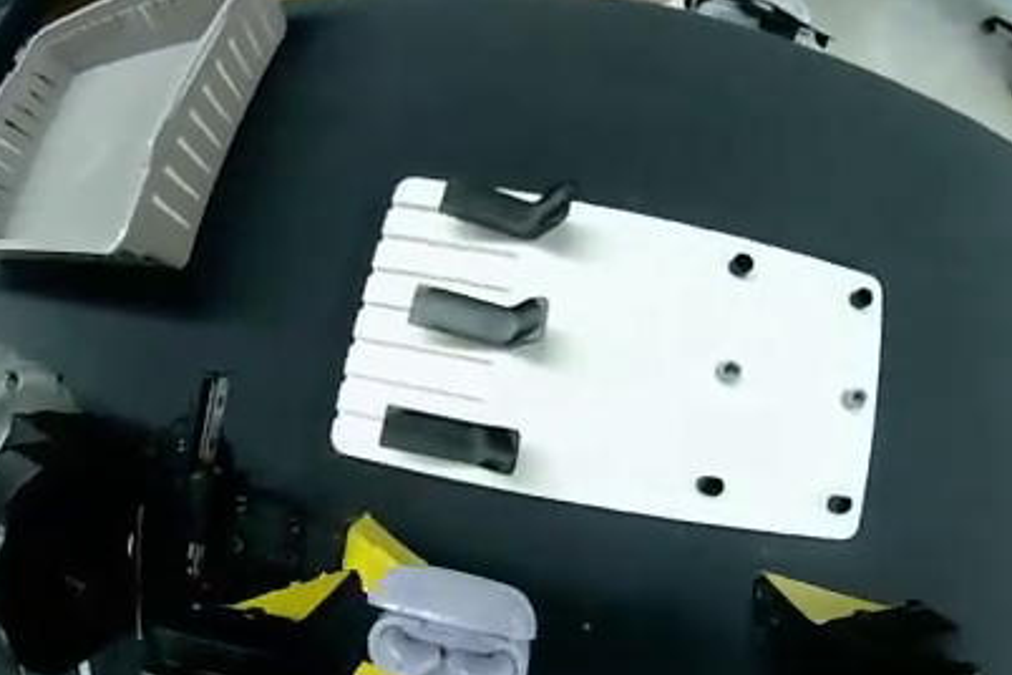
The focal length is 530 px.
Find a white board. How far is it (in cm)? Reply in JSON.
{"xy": [675, 371], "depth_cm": 27.4}
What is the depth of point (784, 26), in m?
1.038
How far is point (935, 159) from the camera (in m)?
0.307
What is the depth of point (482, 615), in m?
0.136
